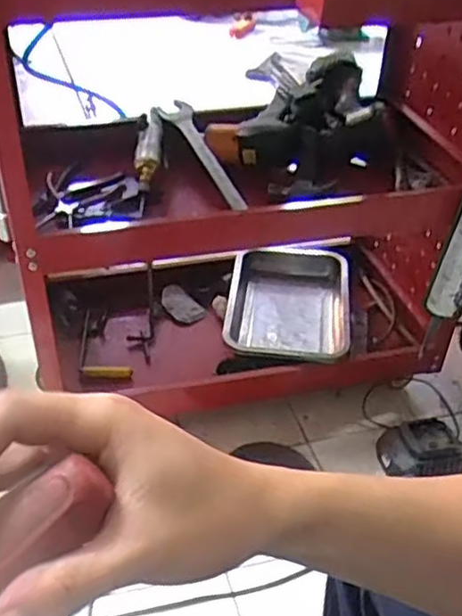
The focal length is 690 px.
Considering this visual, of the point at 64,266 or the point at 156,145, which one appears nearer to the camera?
the point at 64,266

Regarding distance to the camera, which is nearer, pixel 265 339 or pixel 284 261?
pixel 265 339

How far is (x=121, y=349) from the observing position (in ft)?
3.883

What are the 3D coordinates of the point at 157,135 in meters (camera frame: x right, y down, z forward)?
(-0.111, -0.255, 1.047)

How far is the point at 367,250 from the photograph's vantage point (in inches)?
52.30

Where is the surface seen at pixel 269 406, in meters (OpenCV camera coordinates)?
(0.063, 0.162, 1.124)

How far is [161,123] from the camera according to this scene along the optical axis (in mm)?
1067

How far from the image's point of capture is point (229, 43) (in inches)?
101.23

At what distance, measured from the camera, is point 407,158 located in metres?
1.099

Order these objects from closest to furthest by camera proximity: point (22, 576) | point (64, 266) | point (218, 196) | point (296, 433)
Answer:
1. point (22, 576)
2. point (64, 266)
3. point (218, 196)
4. point (296, 433)

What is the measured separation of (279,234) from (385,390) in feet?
1.308

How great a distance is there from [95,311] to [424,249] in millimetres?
569

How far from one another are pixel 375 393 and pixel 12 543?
39.20 inches

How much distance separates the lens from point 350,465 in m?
1.064

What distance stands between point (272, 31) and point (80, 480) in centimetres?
234.5

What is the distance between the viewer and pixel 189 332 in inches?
49.32

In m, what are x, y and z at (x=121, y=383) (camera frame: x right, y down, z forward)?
(-0.182, 0.127, 1.126)

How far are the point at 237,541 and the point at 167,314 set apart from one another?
99.3cm

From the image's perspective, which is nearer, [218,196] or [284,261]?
[218,196]

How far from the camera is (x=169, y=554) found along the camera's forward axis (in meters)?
0.248

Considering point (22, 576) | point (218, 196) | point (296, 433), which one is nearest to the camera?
point (22, 576)

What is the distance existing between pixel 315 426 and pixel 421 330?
0.245 m

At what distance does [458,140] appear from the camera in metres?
1.051
